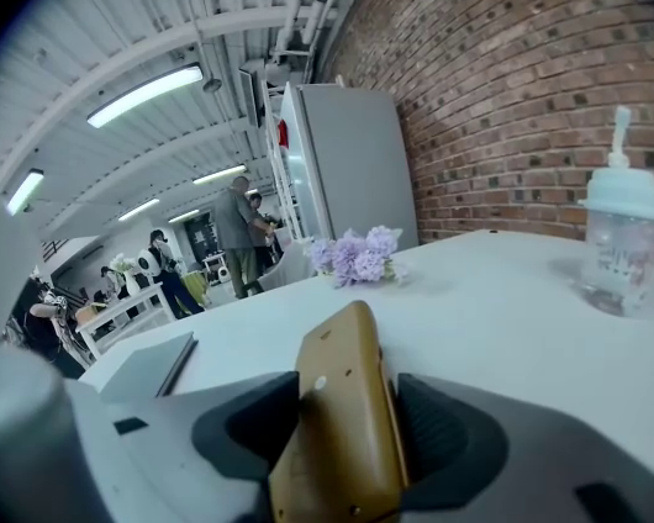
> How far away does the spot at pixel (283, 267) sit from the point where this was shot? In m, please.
approx. 1.2 m
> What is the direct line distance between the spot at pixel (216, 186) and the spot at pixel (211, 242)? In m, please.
approx. 1.5 m
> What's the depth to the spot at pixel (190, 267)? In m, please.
approx. 4.4 m
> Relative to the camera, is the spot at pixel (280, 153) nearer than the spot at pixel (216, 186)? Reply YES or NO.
YES
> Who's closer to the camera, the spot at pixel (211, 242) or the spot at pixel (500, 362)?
the spot at pixel (500, 362)
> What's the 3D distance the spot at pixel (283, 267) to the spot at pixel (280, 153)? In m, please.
approx. 0.8 m
